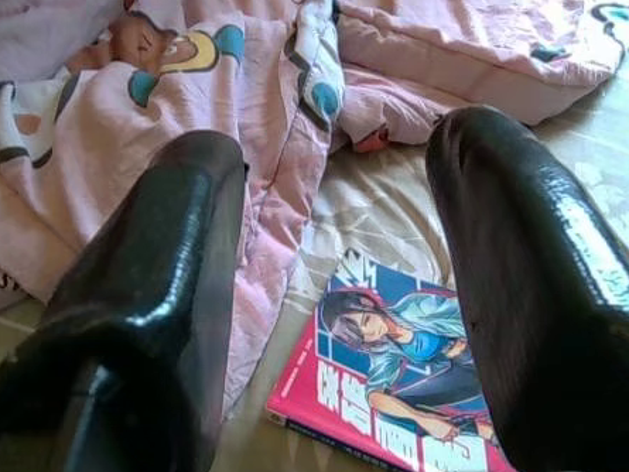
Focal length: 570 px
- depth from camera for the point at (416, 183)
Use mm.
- Close to 527 millimeters.
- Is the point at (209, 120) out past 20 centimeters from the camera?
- yes
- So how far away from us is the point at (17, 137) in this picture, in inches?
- 18.2 inches, roughly.
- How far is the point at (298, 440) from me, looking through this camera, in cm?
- Maybe 37.7 centimeters.
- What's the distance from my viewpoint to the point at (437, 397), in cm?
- Roughly 38.4 centimeters from the viewpoint.
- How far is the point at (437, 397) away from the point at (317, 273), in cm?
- It comes to 13.8 centimeters.
